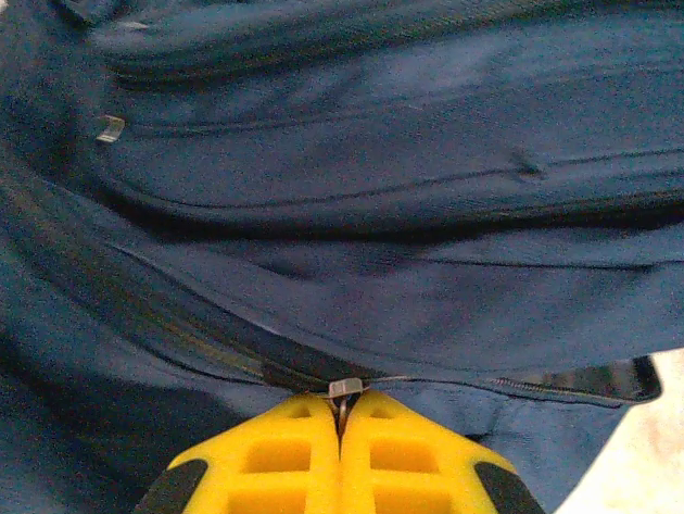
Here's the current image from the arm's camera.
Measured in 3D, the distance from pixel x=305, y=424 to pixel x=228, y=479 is 0.7 inches.
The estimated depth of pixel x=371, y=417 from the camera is 3.1 inches.
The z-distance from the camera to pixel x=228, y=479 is 2.3 inches.
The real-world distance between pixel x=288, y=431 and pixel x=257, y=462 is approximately 0.3 inches.
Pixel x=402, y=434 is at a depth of 2.9 inches.
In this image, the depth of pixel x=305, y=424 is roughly 3.0 inches.
